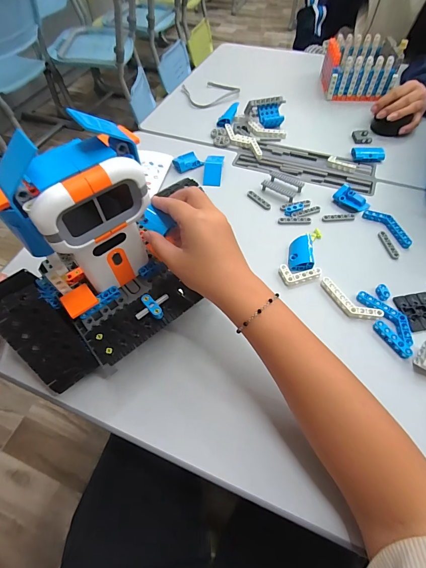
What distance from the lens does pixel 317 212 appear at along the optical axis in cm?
46.5

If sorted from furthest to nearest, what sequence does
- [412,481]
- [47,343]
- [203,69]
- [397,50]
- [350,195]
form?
1. [203,69]
2. [397,50]
3. [350,195]
4. [47,343]
5. [412,481]

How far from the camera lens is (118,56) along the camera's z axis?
1.29 metres

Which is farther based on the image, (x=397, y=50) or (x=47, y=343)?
(x=397, y=50)

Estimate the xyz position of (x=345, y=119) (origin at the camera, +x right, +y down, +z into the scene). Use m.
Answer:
(0.260, -0.323, 0.594)

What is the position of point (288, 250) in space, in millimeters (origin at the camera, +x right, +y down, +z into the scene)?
(108, -48, 433)

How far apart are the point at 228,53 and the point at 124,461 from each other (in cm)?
92.7

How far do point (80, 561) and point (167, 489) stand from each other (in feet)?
0.46

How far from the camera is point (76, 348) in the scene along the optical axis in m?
0.31

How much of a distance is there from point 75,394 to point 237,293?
21.4 centimetres

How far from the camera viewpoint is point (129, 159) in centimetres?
22.9

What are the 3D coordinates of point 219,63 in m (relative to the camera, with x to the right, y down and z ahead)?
(0.017, -0.536, 0.736)

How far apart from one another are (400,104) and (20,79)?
4.921ft

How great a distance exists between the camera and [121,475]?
476mm

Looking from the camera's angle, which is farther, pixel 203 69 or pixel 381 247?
pixel 203 69

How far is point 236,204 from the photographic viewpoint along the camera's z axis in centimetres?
48.8

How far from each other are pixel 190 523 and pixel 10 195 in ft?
1.69

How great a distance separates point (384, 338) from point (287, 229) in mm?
196

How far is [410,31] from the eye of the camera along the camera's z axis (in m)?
0.72

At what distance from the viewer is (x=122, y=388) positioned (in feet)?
1.09

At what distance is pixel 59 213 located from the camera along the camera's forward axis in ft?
0.69

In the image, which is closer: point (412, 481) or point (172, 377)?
point (412, 481)

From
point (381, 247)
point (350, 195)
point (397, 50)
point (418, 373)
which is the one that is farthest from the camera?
point (397, 50)
